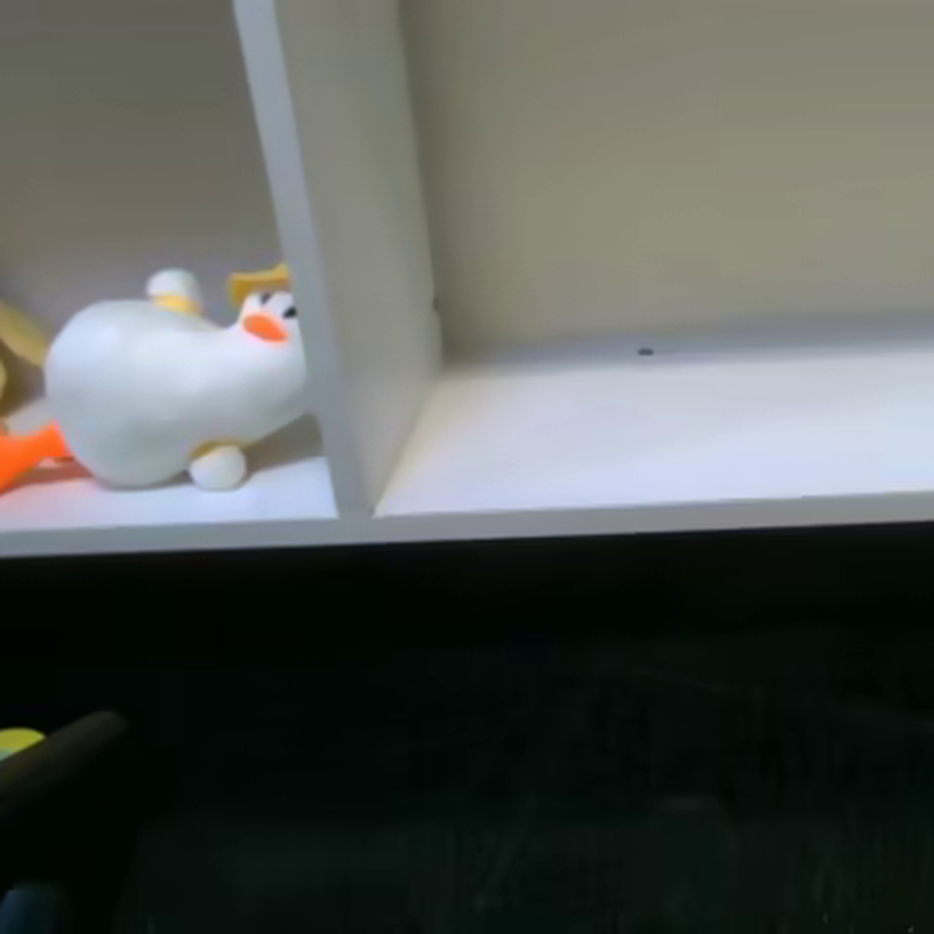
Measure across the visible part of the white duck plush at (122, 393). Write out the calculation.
Real span ~ 7.4 cm
Edge pixels: (118, 301), (126, 485)
Apparent span = sqrt((126 - 118)**2 + (485 - 301)**2) = 184 px
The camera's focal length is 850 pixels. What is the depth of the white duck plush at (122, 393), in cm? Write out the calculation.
Depth = focal length * real span / apparent span = 850 * 7.4 / 184 = 34.2 cm
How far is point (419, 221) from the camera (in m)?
0.419
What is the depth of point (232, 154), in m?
0.425
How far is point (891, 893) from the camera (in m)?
0.261
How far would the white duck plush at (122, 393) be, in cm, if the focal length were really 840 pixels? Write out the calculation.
Depth = focal length * real span / apparent span = 840 * 7.4 / 184 = 33.8 cm
